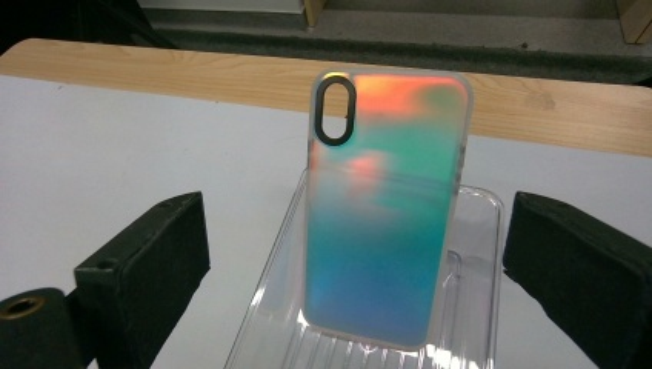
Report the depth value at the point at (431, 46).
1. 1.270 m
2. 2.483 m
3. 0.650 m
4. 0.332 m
1.
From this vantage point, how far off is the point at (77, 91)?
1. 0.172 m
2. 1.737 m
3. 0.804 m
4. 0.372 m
4.
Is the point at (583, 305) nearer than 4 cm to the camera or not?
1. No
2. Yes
1.
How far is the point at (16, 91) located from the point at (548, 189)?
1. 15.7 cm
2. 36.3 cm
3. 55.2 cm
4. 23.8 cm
3.
